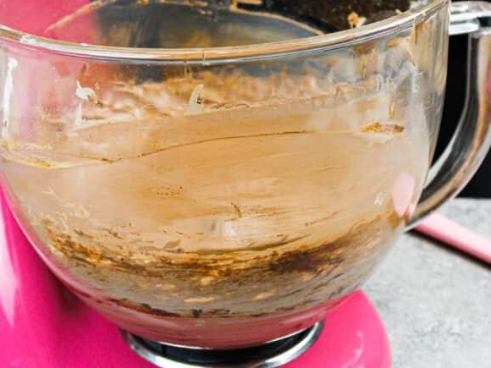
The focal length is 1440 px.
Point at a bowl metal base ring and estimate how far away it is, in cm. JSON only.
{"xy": [225, 356], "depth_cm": 75.3}
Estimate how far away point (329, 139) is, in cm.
69.3
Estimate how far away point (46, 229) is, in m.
0.723
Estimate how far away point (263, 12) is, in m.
0.874
